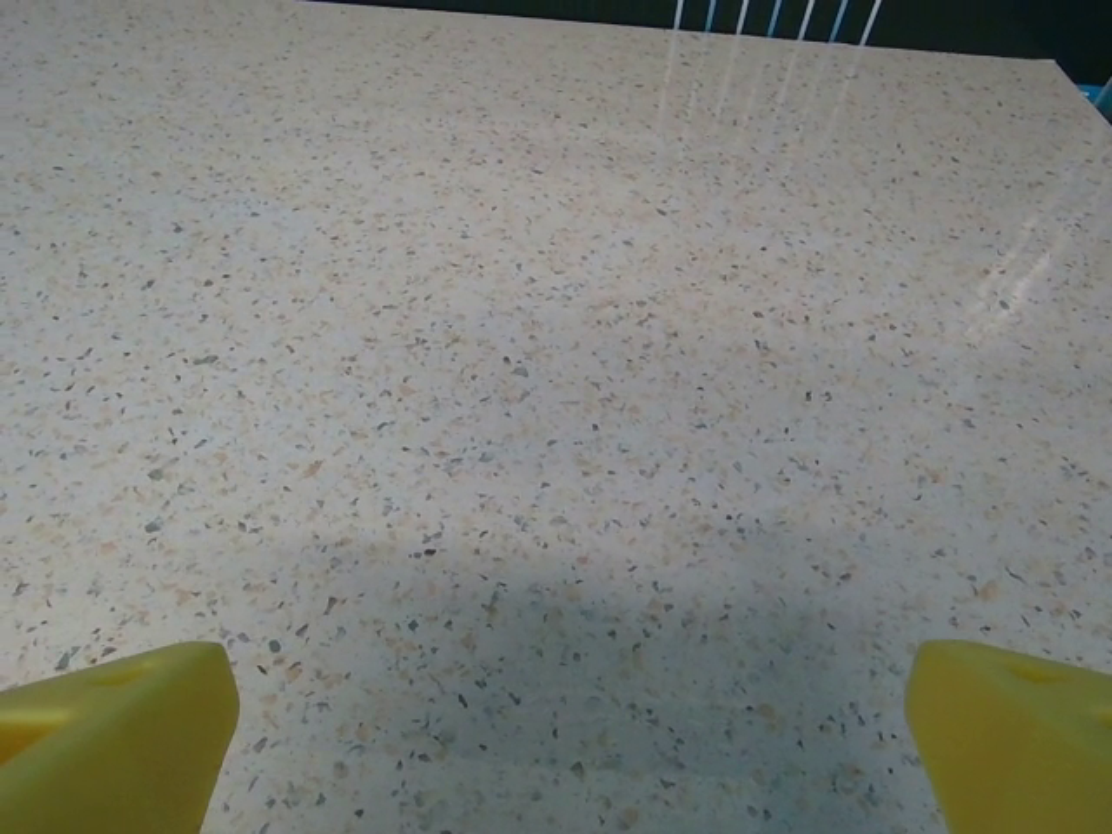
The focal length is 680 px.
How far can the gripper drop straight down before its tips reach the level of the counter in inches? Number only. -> 2.8
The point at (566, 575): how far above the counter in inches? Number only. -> 0.0
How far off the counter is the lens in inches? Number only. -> 6.5
